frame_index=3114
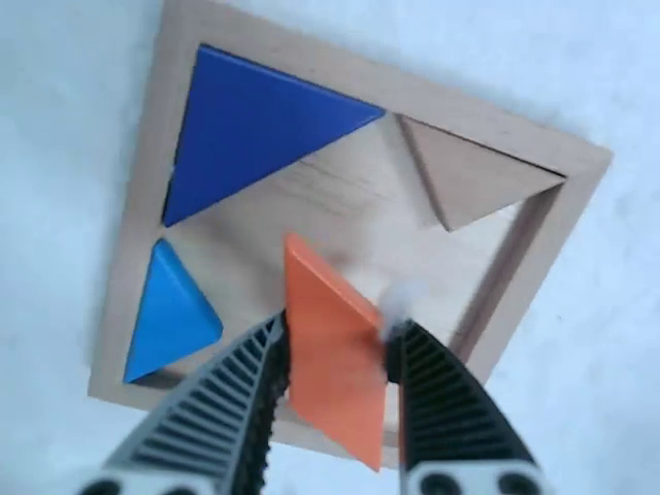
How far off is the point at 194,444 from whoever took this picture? Approximately 8.3 centimeters
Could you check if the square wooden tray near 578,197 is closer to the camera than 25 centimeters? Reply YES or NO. YES
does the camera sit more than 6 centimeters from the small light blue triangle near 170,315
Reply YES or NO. YES
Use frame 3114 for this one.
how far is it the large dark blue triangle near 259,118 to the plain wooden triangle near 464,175 Approximately 5.8 centimeters
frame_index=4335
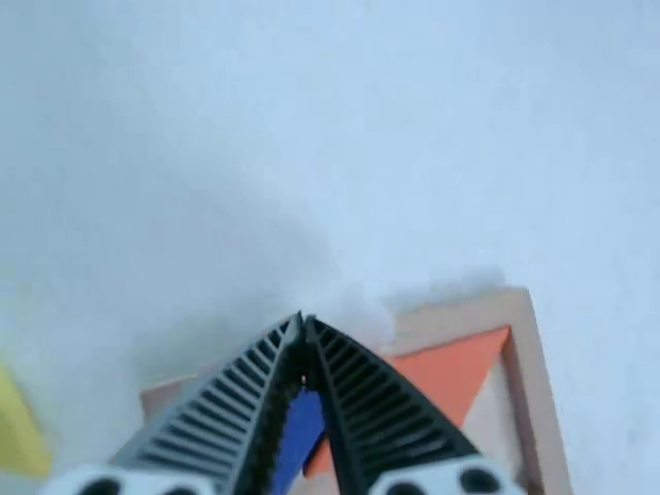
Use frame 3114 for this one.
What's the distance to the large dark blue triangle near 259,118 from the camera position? Approximately 12.0 centimeters
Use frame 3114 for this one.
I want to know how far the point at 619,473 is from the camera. Approximately 18.1 centimeters
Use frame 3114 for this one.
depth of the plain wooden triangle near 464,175 Approximately 12.9 centimeters
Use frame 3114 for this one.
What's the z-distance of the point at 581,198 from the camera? Approximately 13.3 centimeters
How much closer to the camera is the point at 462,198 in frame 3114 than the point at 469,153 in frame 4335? 2.8 centimeters
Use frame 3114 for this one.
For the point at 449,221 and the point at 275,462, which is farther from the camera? The point at 275,462
